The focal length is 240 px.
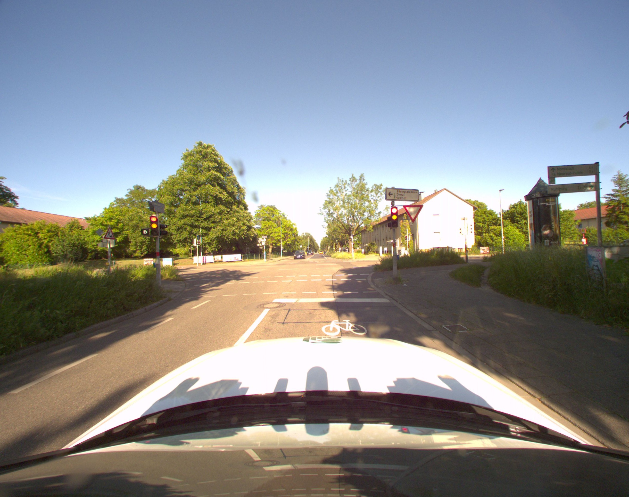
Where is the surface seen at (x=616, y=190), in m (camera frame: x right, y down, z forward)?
(47.01, -8.81, 37.11)

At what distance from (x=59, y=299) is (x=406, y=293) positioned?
881cm

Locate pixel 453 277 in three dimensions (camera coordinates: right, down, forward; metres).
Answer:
(5.40, 1.18, 9.44)

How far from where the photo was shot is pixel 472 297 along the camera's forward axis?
643 cm

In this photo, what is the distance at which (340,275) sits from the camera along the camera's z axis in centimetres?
1330

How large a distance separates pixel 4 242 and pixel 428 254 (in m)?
48.8

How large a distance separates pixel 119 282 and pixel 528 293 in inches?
435

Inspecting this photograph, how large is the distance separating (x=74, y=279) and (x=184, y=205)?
25839 mm

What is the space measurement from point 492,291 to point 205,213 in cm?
3043

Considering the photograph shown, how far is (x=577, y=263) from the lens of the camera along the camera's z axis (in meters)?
5.70

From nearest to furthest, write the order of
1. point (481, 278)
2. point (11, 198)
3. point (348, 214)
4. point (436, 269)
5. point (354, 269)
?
point (481, 278)
point (436, 269)
point (354, 269)
point (348, 214)
point (11, 198)

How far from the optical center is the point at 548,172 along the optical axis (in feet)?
17.1

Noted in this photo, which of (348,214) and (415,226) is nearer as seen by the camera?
(348,214)

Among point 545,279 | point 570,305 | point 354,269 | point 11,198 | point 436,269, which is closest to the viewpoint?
point 570,305

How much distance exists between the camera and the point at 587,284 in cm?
484

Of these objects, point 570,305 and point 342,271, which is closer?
point 570,305

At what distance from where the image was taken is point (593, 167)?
513 centimetres

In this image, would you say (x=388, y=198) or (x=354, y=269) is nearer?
(x=388, y=198)

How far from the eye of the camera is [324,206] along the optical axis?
1524 inches

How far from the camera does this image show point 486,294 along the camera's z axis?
6596 millimetres

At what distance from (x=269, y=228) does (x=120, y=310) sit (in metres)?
46.8

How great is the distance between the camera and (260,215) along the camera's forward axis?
54.0m

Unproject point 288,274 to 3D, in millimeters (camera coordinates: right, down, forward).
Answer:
(-1809, 1627, 14019)
